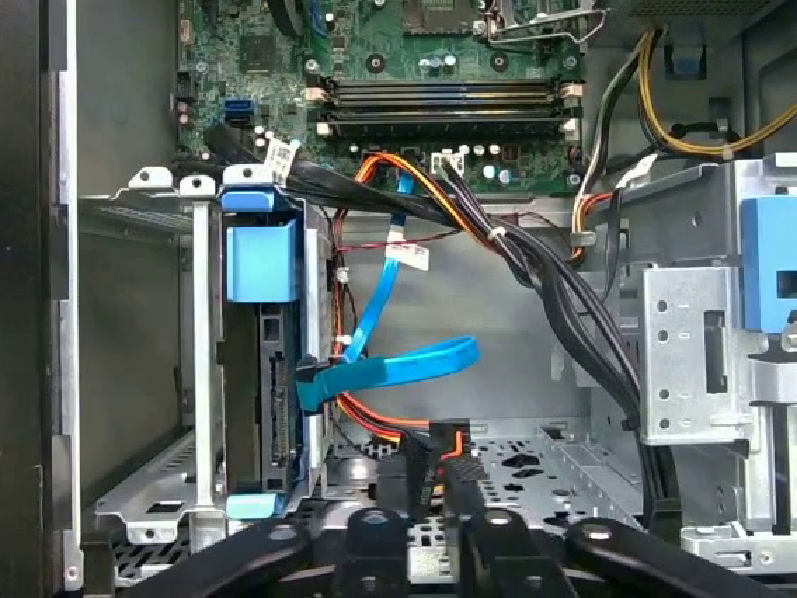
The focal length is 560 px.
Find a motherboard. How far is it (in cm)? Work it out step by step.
Position in the image: (340, 40)
Edge pixels: (180, 59), (581, 59)
Apparent span = 581 - 180 = 401 px
Real span ≈ 24.3 cm
Distance = focal length · real span / apparent span = 560 · 24.3 / 401 = 33.9 cm
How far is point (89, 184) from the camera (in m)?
0.220
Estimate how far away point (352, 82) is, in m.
0.329
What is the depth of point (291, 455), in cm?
20.0
